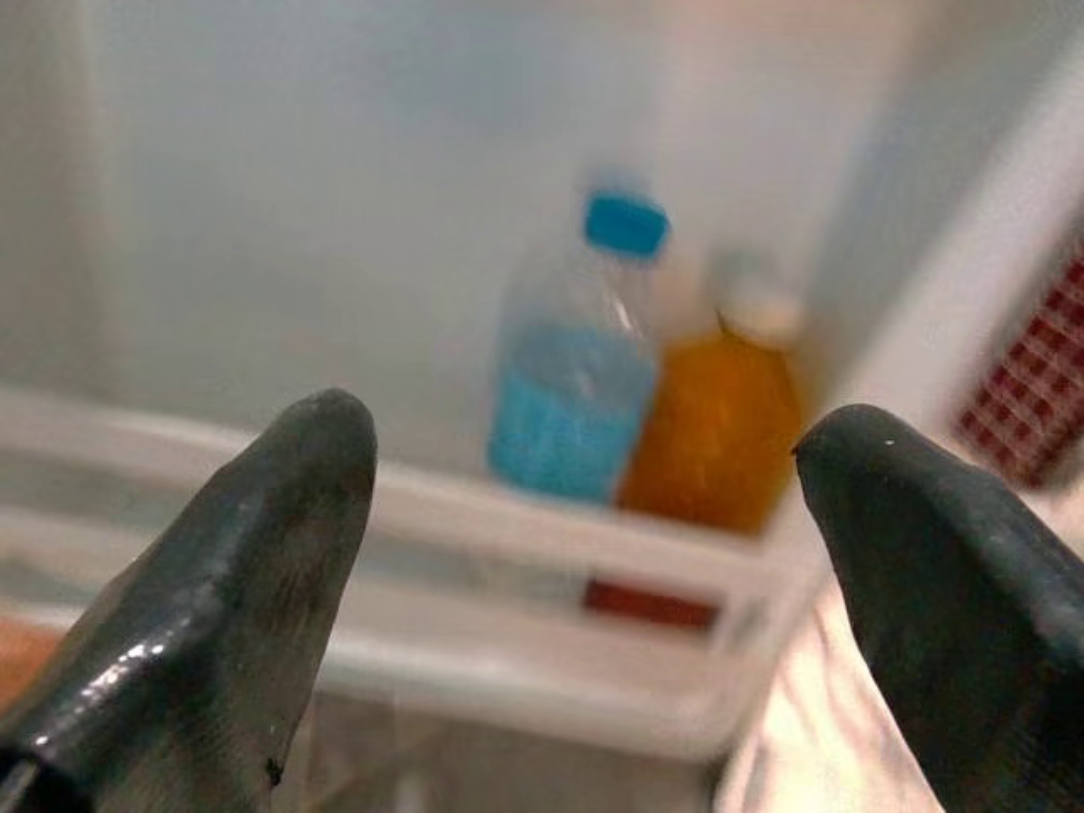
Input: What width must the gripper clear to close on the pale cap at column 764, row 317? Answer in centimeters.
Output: ~2.9 cm.
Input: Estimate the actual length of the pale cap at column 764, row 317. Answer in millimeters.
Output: ~45 mm.
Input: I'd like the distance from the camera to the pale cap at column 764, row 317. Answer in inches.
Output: ~10.3 in.
